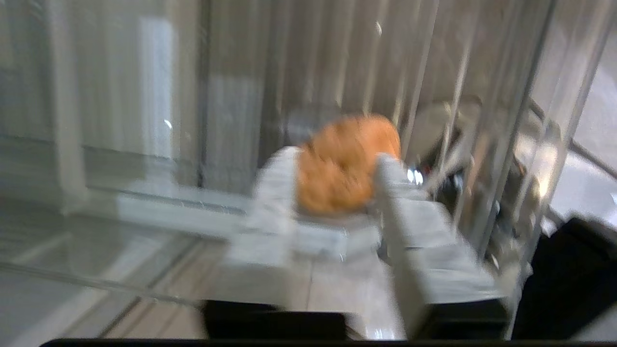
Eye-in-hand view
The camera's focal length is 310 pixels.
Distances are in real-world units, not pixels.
Measure how far pixel (147,62) and pixel (55,51) are from each other. Use a full sentence.
Answer: The 3D distance between pixel (147,62) and pixel (55,51) comes to 3 inches.
Would you say pixel (147,65) lies more than 5 inches from where the camera is? Reply YES or NO.
Answer: YES
how far is it pixel (330,191) to pixel (140,70)
Use a full sentence.
Answer: The Euclidean distance from pixel (330,191) to pixel (140,70) measures 8 inches.
